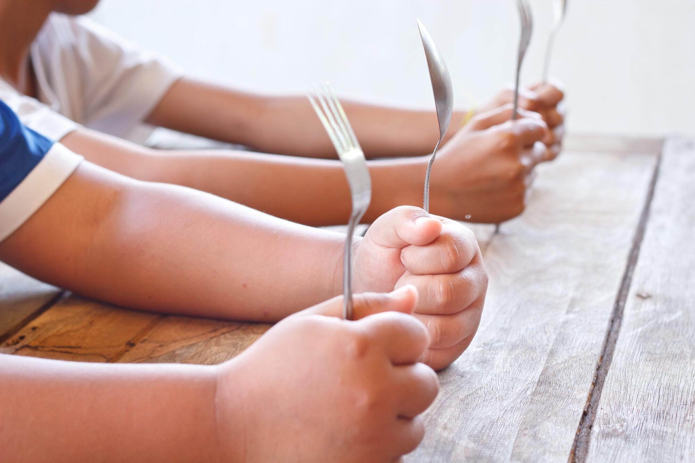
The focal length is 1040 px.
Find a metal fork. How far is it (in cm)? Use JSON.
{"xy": [350, 167], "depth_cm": 47.9}
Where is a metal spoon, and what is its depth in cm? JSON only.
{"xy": [440, 97], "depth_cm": 58.5}
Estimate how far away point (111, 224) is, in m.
0.68
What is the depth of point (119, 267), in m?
0.67
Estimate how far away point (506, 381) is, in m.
0.58
